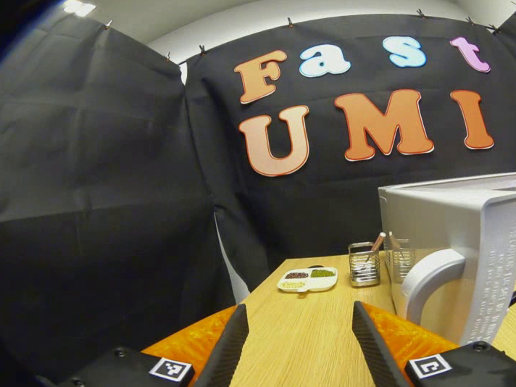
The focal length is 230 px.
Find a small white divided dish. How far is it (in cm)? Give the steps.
Location: (302, 284)
Opposite edges: (277, 282), (337, 277)
Size in the image = √((337 − 277)² + (282 − 277)²) = 60 px
Real size ≈ 16.4 cm
Depth = focal length × real size ÷ size in the image = 230 × 16.4 ÷ 60 = 62.9 cm
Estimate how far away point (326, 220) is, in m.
0.939
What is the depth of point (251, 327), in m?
0.377
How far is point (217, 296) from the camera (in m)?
0.927
